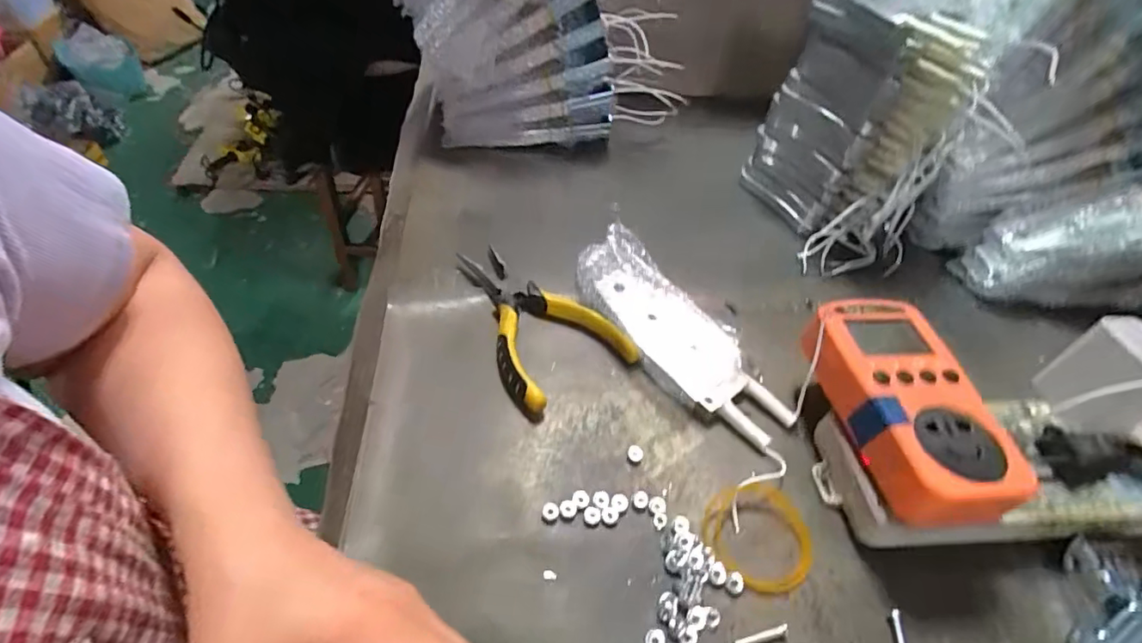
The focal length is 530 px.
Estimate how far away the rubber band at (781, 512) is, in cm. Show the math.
Opposite edges: (701, 538), (811, 538)
Real size across the view ~ 5.8 cm
Size in pixels = 811 - 701 = 110 px
Depth = focal length * real size / size in pixels = 530 * 5.8 / 110 = 27.9 cm
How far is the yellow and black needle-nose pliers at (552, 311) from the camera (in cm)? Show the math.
Opposite edges: (456, 254), (545, 408)
Real size across the view ~ 12.5 cm
Size in pixels = sqrt((545 - 456)**2 + (408 - 254)**2) = 178 px
Depth = focal length * real size / size in pixels = 530 * 12.5 / 178 = 37.2 cm
